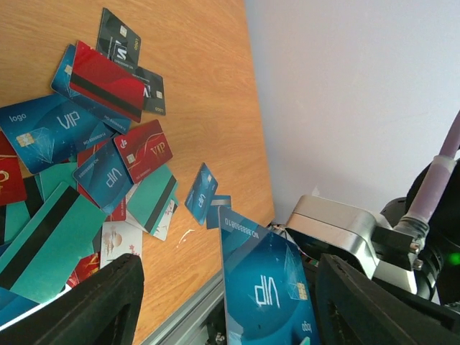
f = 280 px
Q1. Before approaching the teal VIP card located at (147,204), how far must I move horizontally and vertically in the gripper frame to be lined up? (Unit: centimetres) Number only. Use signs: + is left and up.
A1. 9.6, -10.4

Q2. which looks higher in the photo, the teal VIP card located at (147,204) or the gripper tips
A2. the teal VIP card located at (147,204)

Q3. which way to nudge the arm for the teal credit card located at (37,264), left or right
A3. left

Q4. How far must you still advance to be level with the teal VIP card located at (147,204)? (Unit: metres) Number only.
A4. 0.201

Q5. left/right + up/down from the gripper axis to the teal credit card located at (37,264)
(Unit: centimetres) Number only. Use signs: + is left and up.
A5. 14.8, -8.6

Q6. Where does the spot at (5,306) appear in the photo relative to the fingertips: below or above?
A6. below

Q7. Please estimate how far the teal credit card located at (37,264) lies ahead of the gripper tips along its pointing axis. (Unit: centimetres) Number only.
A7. 8.8

